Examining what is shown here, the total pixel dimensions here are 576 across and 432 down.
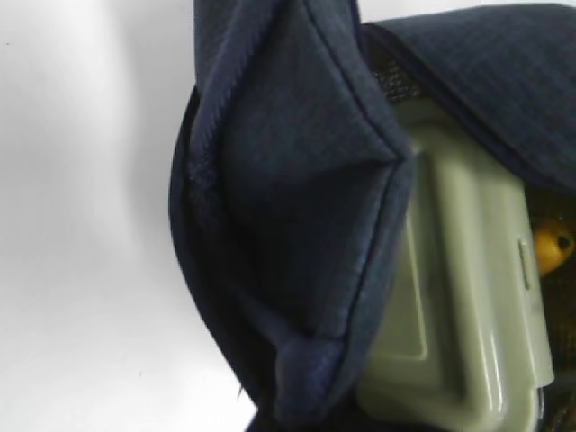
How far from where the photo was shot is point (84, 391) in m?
0.27

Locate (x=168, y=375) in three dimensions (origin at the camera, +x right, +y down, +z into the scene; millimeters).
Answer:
(-77, 112, 288)

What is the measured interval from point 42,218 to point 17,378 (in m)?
0.10

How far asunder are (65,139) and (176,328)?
145mm

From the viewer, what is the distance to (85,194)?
29.2 centimetres

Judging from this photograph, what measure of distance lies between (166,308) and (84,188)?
0.10 m

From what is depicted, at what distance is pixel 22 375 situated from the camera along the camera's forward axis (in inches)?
10.47

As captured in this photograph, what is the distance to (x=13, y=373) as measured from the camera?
265 mm

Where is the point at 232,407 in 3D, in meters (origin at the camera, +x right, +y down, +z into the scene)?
(-0.037, 0.136, 0.295)

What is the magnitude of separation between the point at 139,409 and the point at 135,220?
0.392ft

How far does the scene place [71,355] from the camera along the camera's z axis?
27.5cm

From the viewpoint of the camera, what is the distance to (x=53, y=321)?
0.28 metres

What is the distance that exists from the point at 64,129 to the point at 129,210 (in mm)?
68

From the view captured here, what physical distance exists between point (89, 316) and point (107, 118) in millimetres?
131

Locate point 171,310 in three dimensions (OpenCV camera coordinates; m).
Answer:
(-0.077, 0.072, 0.295)

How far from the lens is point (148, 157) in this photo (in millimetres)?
307

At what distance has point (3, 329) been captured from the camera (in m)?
0.27

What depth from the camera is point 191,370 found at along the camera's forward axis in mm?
292
